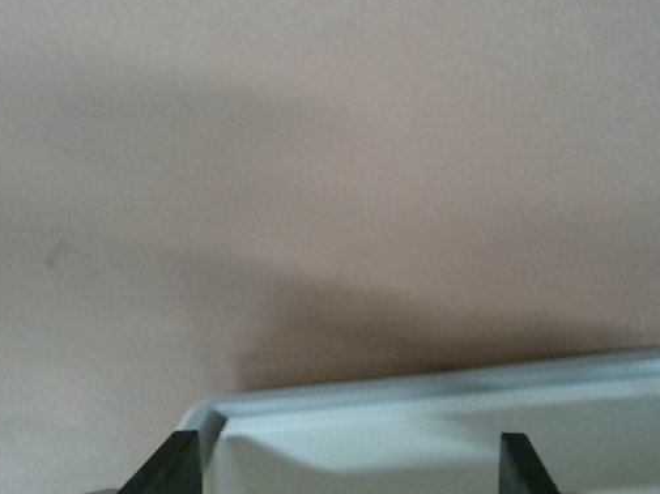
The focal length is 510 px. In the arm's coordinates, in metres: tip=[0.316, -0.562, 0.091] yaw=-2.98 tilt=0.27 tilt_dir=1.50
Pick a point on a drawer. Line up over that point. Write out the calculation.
Drawer: pixel (482, 433)
Where the gripper would land: (373, 324)
Offset right in the picture ≈ 0.054 m
Offset up in the picture ≈ -0.047 m
Picture right, in the arm's axes = (cos(yaw), sin(yaw)) = (cos(-2.98), sin(-2.98)) = (-0.987, -0.161)
Picture up, in the arm's axes = (-sin(yaw), cos(yaw)) = (0.161, -0.987)
Move = offset right × picture right + offset up × picture up = 0.054 × (-0.987, -0.161) + (-0.047) × (0.161, -0.987) = (-0.061, 0.038) m
Goal = tip + move = (0.316, -0.562) + (-0.061, 0.038) = (0.255, -0.524) m
Distance to move = √((-0.061)² + 0.038²) = 0.072 m
Lined up before the move (within 0.02 m)? 0.072 ≥ 0.02, so no
